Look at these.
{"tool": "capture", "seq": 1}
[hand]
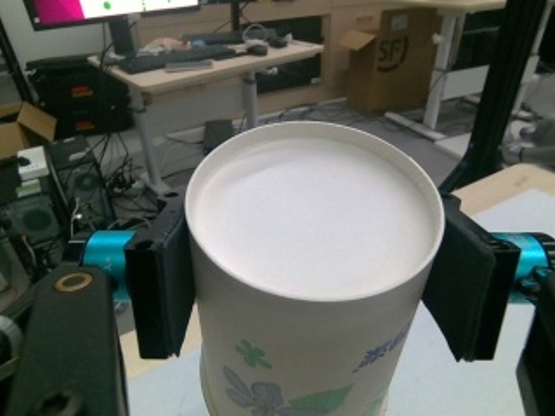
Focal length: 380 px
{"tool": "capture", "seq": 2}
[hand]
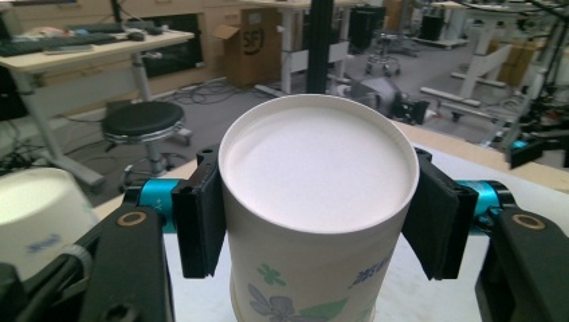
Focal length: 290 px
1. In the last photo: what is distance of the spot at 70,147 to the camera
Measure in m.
1.80 m
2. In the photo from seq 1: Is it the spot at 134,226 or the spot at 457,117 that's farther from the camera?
The spot at 457,117
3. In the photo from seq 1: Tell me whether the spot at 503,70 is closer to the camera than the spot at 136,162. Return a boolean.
True
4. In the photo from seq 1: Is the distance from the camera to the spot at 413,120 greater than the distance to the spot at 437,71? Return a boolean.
True
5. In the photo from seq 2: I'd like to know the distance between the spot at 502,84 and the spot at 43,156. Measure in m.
3.75 m
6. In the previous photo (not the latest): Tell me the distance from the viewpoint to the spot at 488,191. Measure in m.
0.63 m
